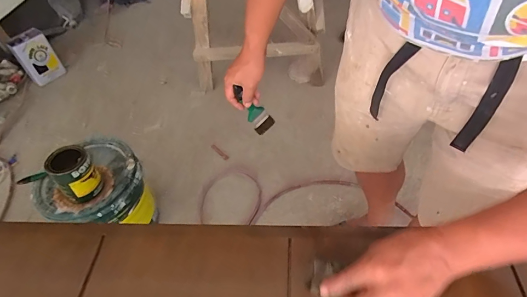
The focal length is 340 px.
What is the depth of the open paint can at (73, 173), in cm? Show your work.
Edges: (57, 149), (93, 198)
Physical size ~ 17.2 cm
Size in pixels = sqrt((93 - 57)**2 + (198 - 149)**2) = 61 px
Depth = focal length * physical size / size in pixels = 340 * 17.2 / 61 = 95.9 cm
